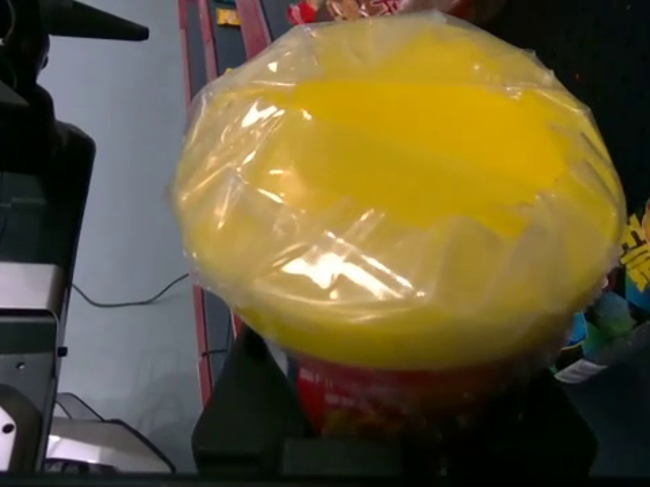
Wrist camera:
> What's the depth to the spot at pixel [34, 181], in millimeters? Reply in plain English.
In camera coordinates, the spot at pixel [34, 181] has a depth of 459 millimeters.
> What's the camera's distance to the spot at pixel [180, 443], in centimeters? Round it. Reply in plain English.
The distance between the lens and the spot at pixel [180, 443] is 107 centimeters.
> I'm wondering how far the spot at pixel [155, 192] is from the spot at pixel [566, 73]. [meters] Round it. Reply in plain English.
The actual distance between the spot at pixel [566, 73] and the spot at pixel [155, 192] is close to 1.29 meters.
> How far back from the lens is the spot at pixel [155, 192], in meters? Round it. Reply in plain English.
The spot at pixel [155, 192] appears at a camera distance of 1.48 meters.
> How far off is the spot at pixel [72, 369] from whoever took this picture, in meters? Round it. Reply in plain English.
From the lens, the spot at pixel [72, 369] is about 1.14 meters away.
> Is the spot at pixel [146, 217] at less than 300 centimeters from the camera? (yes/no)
yes
